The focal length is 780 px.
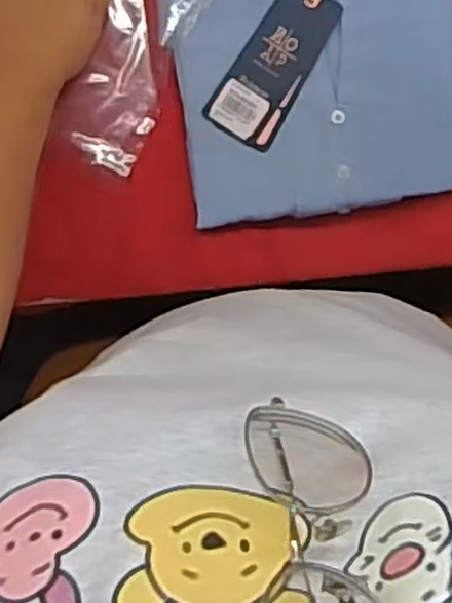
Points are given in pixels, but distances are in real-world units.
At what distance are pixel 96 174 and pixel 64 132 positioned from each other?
0.127 feet

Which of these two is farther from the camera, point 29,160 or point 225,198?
point 225,198

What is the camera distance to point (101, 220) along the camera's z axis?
1.921 feet

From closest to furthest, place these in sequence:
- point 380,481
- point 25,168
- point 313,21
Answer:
point 380,481, point 25,168, point 313,21

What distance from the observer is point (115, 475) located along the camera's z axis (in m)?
0.273

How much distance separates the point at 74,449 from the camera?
282 millimetres

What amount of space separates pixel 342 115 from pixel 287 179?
6.1cm

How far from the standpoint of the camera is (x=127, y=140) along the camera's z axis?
0.575 meters

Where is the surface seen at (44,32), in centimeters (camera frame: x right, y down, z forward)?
(-11.8, -17.7, 50.2)

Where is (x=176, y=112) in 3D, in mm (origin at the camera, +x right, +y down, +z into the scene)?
(-37, -141, 568)

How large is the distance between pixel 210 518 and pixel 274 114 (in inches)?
13.94

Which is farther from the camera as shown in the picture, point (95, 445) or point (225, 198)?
point (225, 198)

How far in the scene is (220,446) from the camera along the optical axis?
291 millimetres

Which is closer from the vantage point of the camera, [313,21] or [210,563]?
[210,563]

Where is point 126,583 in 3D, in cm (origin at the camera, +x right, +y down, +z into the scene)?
(-2.8, 8.0, 24.4)

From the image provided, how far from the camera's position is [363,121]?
549 millimetres

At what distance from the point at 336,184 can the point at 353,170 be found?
0.017 meters

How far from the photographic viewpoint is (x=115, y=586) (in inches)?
9.60

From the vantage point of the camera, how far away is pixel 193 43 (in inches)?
21.58

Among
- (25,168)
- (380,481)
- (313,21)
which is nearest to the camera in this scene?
(380,481)

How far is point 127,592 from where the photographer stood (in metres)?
0.243

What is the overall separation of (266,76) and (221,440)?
33.3cm

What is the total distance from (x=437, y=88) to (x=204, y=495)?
15.06 inches
